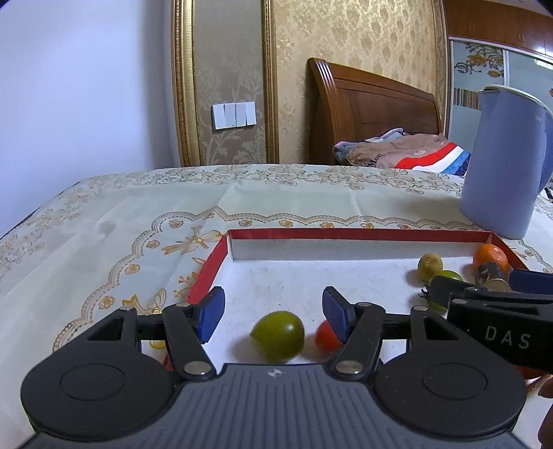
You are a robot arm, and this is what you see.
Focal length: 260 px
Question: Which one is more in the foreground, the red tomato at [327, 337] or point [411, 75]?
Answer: The red tomato at [327, 337].

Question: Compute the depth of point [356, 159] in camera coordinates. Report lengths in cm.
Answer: 101.4cm.

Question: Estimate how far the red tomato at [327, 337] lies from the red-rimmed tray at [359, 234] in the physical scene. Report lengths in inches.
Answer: I get 4.7in.

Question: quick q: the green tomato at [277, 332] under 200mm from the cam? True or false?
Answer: True

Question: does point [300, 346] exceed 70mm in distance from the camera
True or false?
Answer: True

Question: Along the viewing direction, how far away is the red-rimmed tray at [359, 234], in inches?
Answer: Around 9.8in.

